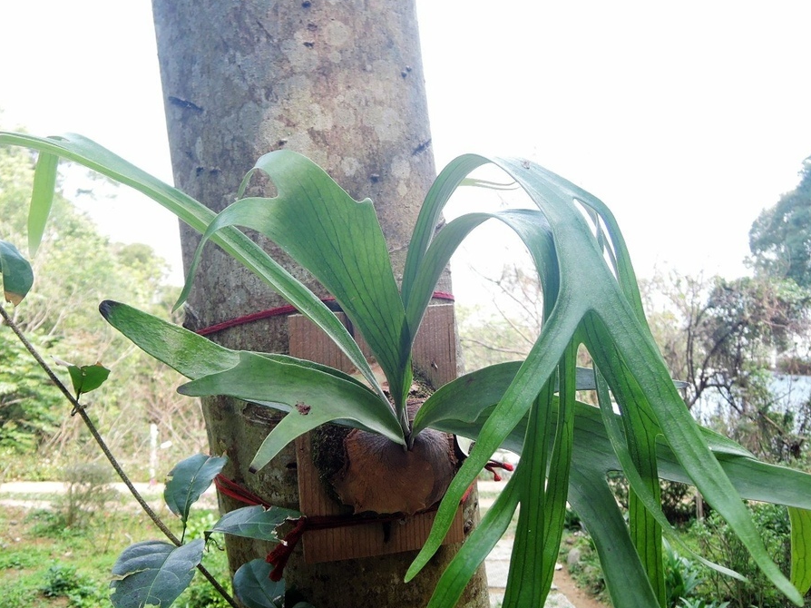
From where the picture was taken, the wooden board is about 0.628 m away.
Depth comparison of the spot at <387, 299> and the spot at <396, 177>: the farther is the spot at <396, 177>.
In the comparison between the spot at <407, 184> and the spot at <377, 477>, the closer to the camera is the spot at <377, 477>.
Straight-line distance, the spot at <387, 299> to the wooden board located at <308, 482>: 0.206 m.
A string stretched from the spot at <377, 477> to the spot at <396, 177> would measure 0.389 m.
